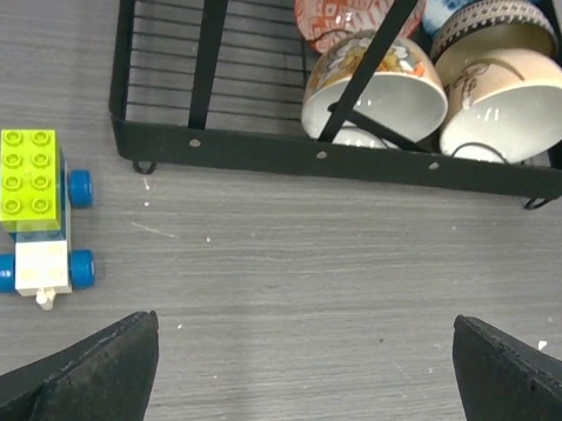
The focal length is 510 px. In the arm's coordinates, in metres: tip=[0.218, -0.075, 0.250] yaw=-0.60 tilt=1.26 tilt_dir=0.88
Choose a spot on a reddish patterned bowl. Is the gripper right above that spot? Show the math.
Reddish patterned bowl: pixel (342, 7)
Where the gripper would land: (218, 410)
Gap right in the picture ~ 0.081 m
Gap up in the picture ~ 0.342 m
Picture right, in the arm's axes = (cos(yaw), sin(yaw)) = (cos(-0.60), sin(-0.60)) = (0.825, -0.565)
Picture up, in the arm's axes = (-sin(yaw), cos(yaw)) = (0.565, 0.825)
Move = gap right * picture right + gap up * picture up = 0.081 * (0.825, -0.565) + 0.342 * (0.565, 0.825) = (0.260, 0.236) m
Goal = tip + move = (0.218, -0.075) + (0.260, 0.236) = (0.478, 0.161) m
Distance to move = sqrt(0.260**2 + 0.236**2) = 0.351 m
Lined up (within 0.02 m)? 0.351 >= 0.02, so no
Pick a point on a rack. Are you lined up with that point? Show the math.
Rack: pixel (214, 60)
Where the gripper would land: (218, 410)
Gap right in the picture ~ -0.029 m
Gap up in the picture ~ 0.180 m
Picture right, in the arm's axes = (cos(yaw), sin(yaw)) = (cos(-0.60), sin(-0.60)) = (0.825, -0.565)
Picture up, in the arm's axes = (-sin(yaw), cos(yaw)) = (0.565, 0.825)
Move = gap right * picture right + gap up * picture up = -0.029 * (0.825, -0.565) + 0.180 * (0.565, 0.825) = (0.078, 0.165) m
Goal = tip + move = (0.218, -0.075) + (0.078, 0.165) = (0.296, 0.090) m
Distance to move = sqrt(0.078**2 + 0.165**2) = 0.183 m
Lined up (within 0.02 m)? 0.183 >= 0.02, so no
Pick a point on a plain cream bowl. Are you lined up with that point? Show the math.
Plain cream bowl: pixel (508, 78)
Where the gripper would land: (218, 410)
Gap right in the picture ~ 0.192 m
Gap up in the picture ~ 0.239 m
Picture right, in the arm's axes = (cos(yaw), sin(yaw)) = (cos(-0.60), sin(-0.60)) = (0.825, -0.565)
Picture up, in the arm's axes = (-sin(yaw), cos(yaw)) = (0.565, 0.825)
Move = gap right * picture right + gap up * picture up = 0.192 * (0.825, -0.565) + 0.239 * (0.565, 0.825) = (0.293, 0.089) m
Goal = tip + move = (0.218, -0.075) + (0.293, 0.089) = (0.511, 0.014) m
Distance to move = sqrt(0.293**2 + 0.089**2) = 0.306 m
Lined up (within 0.02 m)? 0.306 >= 0.02, so no
